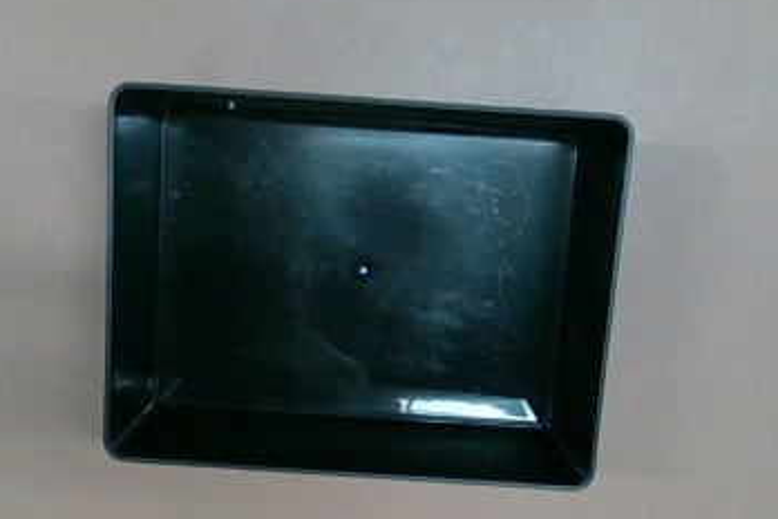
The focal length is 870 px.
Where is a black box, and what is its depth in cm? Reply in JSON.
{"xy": [361, 285], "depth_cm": 65.0}
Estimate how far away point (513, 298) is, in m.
0.649
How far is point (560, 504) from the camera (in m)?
0.676
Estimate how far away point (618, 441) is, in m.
0.666
